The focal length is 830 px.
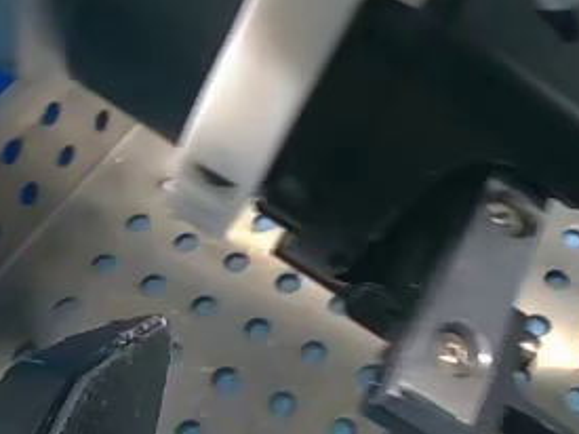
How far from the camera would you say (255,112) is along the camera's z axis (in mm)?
97

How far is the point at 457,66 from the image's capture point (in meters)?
0.101

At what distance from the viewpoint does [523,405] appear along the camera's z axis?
0.364 feet

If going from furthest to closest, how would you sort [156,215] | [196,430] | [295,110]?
[156,215] → [196,430] → [295,110]

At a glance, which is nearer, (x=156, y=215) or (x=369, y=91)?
(x=369, y=91)

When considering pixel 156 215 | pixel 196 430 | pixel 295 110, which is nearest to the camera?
pixel 295 110

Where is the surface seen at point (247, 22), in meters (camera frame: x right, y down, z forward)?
(-0.004, -0.021, 0.092)

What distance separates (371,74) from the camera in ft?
0.339

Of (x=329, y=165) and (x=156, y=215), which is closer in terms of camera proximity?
(x=329, y=165)

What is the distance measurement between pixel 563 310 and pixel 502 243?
0.112 meters

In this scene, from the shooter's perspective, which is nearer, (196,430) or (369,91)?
(369,91)

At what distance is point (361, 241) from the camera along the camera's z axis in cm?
11.8

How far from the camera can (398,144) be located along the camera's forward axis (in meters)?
0.108

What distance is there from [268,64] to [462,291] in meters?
0.036

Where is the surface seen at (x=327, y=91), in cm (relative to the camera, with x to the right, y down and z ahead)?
(0.5, -1.6, 10.6)

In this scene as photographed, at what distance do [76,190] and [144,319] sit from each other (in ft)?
0.490

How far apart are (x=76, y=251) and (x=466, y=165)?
14.4 cm

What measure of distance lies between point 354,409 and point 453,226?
0.096 metres

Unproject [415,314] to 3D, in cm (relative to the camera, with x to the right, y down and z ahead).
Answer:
(1.5, 1.2, 9.9)

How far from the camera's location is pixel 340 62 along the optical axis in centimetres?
10.3

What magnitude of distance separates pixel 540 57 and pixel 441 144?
0.016 m

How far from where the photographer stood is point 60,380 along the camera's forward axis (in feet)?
0.259

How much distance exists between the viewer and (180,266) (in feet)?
0.731
